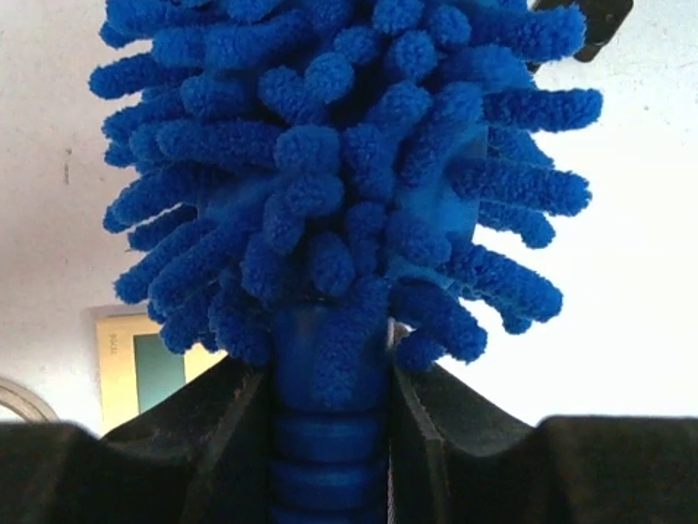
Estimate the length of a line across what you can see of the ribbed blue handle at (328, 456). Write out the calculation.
Actual size ≈ 2.1 cm
Opposite edges: (273, 456), (387, 458)
Size in the image = √((387 − 273)² + (458 − 456)²) = 114 px
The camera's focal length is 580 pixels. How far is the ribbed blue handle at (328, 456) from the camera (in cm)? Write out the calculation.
Distance from the camera = focal length × actual size ÷ size in the image = 580 × 2.1 ÷ 114 = 10.7 cm
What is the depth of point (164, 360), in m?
0.273
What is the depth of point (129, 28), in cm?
11.3
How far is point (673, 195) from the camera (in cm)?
33.0
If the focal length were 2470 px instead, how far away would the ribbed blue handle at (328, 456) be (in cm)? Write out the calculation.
Distance from the camera = focal length × actual size ÷ size in the image = 2470 × 2.1 ÷ 114 = 45.5 cm
